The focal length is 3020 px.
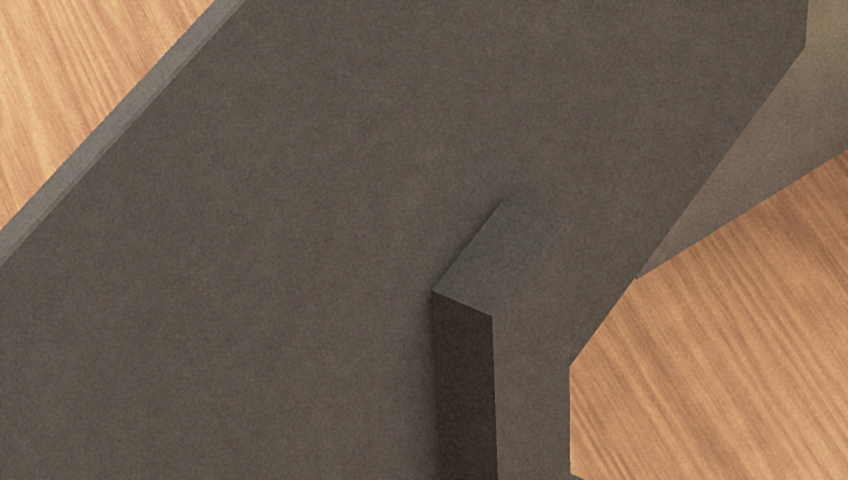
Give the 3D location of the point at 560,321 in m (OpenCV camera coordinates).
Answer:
(0.051, 0.031, 1.133)

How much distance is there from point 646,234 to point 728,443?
0.155 meters

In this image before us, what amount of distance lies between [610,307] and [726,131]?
0.344ft

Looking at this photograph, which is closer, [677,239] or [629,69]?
[629,69]

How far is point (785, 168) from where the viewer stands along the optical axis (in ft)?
4.848

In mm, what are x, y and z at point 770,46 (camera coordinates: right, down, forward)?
(152, -85, 1322)

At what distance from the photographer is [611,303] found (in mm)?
1261

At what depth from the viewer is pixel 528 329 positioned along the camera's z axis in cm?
110.6

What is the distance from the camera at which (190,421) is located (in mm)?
946

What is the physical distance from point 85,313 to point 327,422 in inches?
7.81

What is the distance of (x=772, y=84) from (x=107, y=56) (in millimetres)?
393

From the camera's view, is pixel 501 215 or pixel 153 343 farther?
pixel 501 215

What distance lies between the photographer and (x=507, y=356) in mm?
1097

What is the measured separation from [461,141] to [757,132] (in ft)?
1.358

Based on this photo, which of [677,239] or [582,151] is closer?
[582,151]

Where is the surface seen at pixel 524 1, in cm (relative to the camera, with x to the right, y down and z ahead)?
(3.5, -8.4, 105.8)

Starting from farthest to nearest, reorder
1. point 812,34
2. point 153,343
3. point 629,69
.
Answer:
point 812,34, point 629,69, point 153,343

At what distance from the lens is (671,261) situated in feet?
4.785

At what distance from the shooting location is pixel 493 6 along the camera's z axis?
1.036 metres

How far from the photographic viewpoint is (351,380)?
1047 millimetres

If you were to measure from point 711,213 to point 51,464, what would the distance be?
0.639 m

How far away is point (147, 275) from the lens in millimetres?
884

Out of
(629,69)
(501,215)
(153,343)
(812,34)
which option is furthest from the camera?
(812,34)
